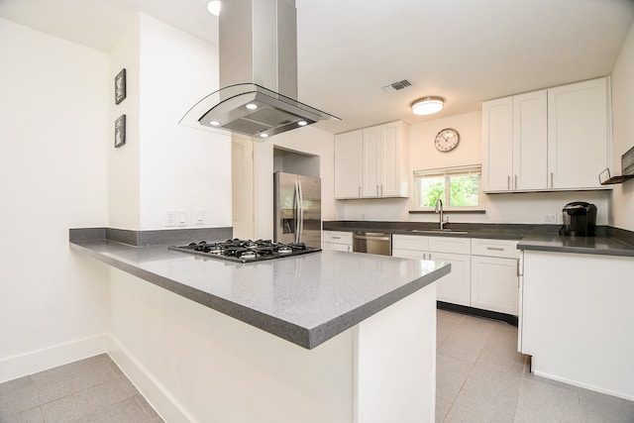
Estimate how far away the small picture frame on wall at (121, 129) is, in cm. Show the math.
Endpoints: (120, 115), (120, 147)
Physical size ≈ 23.0 cm
Size in pixels = 147 - 115 = 32 px
Focal length ≈ 290 px
Distance = focal length · physical size / size in pixels = 290 · 23.0 / 32 = 208.4 cm
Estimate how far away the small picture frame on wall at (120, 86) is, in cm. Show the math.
Endpoints: (120, 70), (120, 103)
Physical size ≈ 24.3 cm
Size in pixels = 103 - 70 = 33 px
Distance = focal length · physical size / size in pixels = 290 · 24.3 / 33 = 213.5 cm
